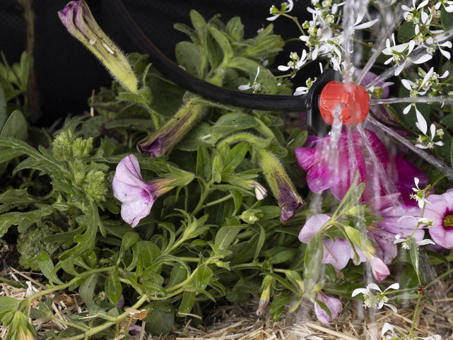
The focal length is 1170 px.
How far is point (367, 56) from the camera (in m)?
0.48
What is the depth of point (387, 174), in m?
0.45
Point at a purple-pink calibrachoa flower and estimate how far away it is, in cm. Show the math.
Location: (137, 190)
Opposite edges: (128, 155), (143, 218)
Size in the image = √((143 − 128)² + (218 − 155)²) = 65 px
Real size ≈ 2.3 cm
Distance = focal length × real size / size in the image = 1170 × 2.3 / 65 = 41.4 cm
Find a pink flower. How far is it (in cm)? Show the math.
Location: (357, 164)
Opposite edges: (295, 152), (426, 179)
Size in the image = √((426 − 295)² + (179 − 152)²) = 134 px
Real size ≈ 5.1 cm
Distance = focal length × real size / size in the image = 1170 × 5.1 / 134 = 44.5 cm
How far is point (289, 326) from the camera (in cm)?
44.5
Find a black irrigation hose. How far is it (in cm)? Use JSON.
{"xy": [169, 64], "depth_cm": 45.7}
